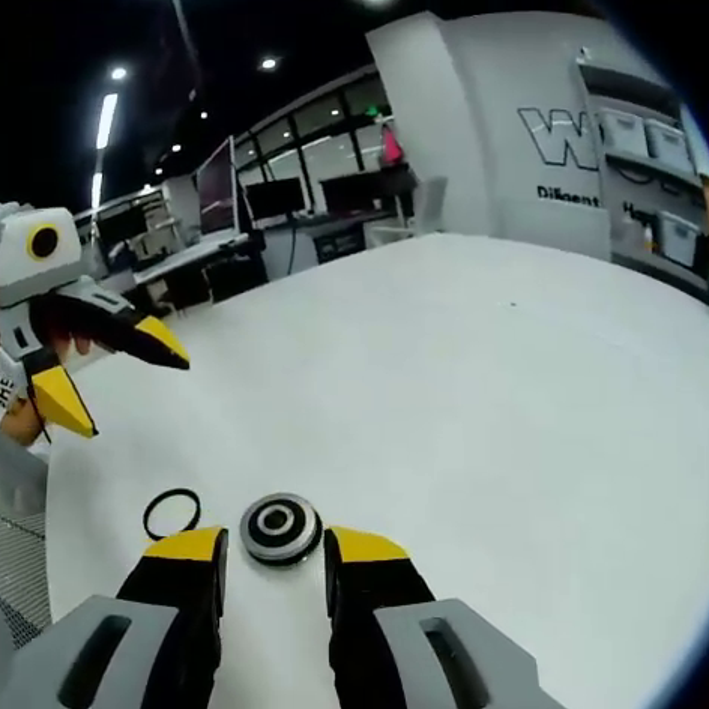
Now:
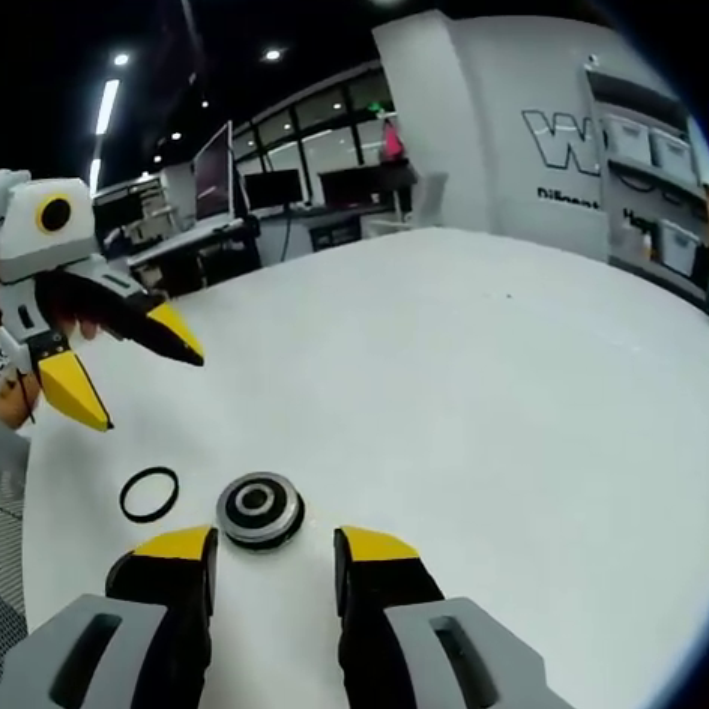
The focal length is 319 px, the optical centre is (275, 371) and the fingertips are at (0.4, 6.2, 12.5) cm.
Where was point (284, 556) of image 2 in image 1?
[303, 573]
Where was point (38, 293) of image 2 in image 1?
[32, 315]
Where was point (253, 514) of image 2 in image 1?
[274, 534]
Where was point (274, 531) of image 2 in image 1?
[293, 549]
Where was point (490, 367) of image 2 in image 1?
[494, 377]
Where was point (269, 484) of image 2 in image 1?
[289, 505]
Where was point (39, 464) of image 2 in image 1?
[58, 483]
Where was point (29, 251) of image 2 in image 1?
[22, 277]
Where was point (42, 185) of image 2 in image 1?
[31, 216]
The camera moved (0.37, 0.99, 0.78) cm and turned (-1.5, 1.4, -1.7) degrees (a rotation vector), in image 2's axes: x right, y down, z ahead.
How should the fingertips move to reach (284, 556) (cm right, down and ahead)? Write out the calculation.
Match in image 1: (303, 573)
Lens distortion: too large to triangulate
Depth by eye ~ 13.7 cm
Right of the camera ~ 0.5 cm
Down from the camera ~ 9.0 cm
From the fingertips = (right, down, depth) - fingertips = (0.5, 9.0, 13.7) - (0.4, 6.2, 12.5) = (0.1, 2.8, 1.2) cm
Between the fingers? no
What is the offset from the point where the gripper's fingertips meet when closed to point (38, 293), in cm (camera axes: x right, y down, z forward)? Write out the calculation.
Match in image 1: (32, 315)
Lens distortion: too large to triangulate
Depth by eye ~ 16.8 cm
Right of the camera ~ -16.1 cm
Down from the camera ~ -5.3 cm
From the fingertips = (right, down, depth) - fingertips = (-16.1, -5.3, 16.8) - (0.4, 6.2, 12.5) = (-16.5, -11.5, 4.3) cm
Between the fingers? no
